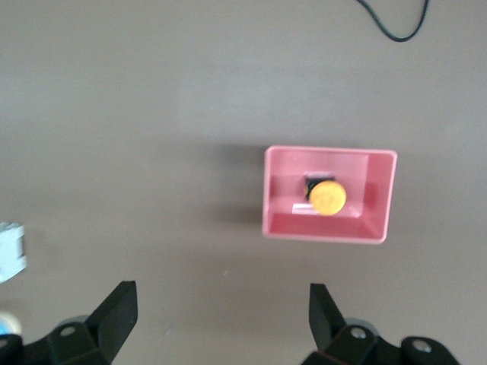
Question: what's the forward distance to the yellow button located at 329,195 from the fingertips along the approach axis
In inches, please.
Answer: 6.7 in

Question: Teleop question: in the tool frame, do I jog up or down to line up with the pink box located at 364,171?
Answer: up

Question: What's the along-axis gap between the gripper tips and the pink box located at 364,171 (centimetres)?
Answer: 24.4 cm

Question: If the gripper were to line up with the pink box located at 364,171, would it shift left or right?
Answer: right

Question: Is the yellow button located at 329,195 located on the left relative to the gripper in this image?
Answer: no

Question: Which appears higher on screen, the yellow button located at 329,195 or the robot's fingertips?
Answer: the yellow button located at 329,195

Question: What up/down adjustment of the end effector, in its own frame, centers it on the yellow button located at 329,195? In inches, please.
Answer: up by 1.0 in

